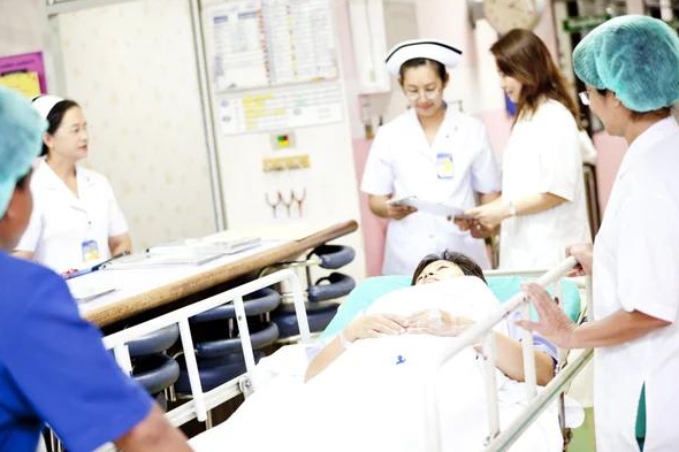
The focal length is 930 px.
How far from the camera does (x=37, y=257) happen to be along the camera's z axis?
358cm

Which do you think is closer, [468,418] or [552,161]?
[468,418]

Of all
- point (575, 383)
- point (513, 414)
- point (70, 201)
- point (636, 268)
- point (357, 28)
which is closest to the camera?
point (636, 268)

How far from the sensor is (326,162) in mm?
5087

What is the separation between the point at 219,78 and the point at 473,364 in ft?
10.8

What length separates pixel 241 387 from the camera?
104 inches

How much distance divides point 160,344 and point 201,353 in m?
0.36

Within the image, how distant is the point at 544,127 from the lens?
134 inches

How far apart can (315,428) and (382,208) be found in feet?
6.17

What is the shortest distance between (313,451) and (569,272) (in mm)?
845

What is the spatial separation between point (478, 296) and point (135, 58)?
3447 mm

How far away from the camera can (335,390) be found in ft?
6.97

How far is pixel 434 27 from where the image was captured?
203 inches

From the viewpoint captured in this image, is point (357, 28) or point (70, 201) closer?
point (70, 201)

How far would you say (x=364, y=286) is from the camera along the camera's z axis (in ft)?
10.1

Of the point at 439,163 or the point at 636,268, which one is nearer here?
the point at 636,268

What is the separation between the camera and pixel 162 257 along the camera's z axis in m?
3.43

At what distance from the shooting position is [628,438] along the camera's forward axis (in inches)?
77.2

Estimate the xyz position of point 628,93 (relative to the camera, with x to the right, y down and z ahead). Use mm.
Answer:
(596, -272, 1910)

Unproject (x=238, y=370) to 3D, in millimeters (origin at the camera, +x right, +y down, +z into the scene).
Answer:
(-330, 475, 3036)

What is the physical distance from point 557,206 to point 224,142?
2.30 meters

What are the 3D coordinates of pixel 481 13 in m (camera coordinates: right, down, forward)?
(0.79, -1.18, 5.15)

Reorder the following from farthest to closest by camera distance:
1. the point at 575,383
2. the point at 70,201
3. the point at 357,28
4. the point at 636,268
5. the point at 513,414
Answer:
the point at 357,28 → the point at 70,201 → the point at 575,383 → the point at 513,414 → the point at 636,268
